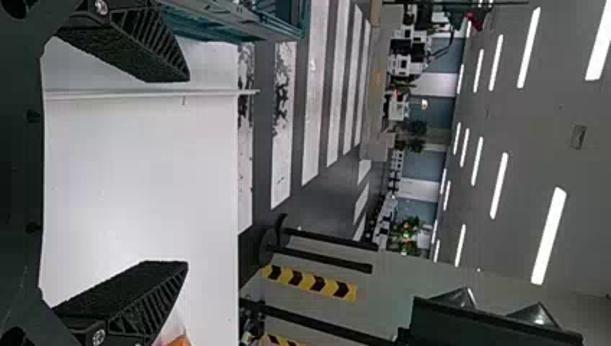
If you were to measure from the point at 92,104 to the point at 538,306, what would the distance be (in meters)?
2.074

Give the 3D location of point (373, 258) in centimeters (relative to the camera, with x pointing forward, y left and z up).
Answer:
(293.3, -64.1, -82.0)

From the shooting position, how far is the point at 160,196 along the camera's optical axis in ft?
1.378

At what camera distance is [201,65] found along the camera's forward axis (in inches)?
18.29

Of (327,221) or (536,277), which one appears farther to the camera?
(327,221)

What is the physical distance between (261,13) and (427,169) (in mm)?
15025

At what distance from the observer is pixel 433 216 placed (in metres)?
14.247

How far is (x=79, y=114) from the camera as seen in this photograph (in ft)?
1.001

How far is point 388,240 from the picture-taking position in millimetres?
10448

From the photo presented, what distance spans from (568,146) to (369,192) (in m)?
6.052

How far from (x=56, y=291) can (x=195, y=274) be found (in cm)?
22.4

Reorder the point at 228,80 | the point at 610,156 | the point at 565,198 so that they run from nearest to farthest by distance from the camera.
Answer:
the point at 228,80 → the point at 610,156 → the point at 565,198

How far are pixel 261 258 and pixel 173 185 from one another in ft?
7.187

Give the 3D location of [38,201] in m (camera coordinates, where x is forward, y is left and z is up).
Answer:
(0.123, 0.107, -0.012)

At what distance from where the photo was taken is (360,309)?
2.387m

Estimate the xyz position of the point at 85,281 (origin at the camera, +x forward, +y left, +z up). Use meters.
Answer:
(0.334, 0.237, -0.119)

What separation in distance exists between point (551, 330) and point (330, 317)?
148.3 cm

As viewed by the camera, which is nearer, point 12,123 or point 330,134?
point 12,123

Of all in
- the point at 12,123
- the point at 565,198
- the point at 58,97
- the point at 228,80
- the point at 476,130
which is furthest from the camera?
the point at 476,130

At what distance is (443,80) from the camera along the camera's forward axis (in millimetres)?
13564

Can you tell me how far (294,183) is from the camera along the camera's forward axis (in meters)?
3.122

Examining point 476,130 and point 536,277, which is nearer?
point 536,277

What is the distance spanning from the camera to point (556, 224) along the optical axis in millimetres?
3401
